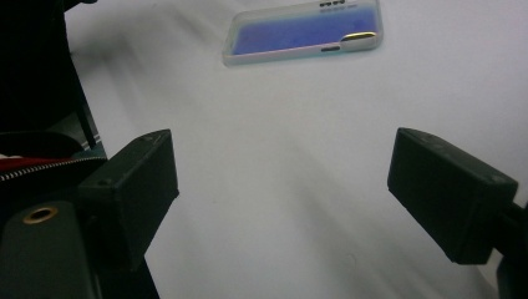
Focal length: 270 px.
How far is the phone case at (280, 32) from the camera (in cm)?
26.6
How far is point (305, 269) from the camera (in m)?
0.147
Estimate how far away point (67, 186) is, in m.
0.224
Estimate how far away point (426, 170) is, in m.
0.076
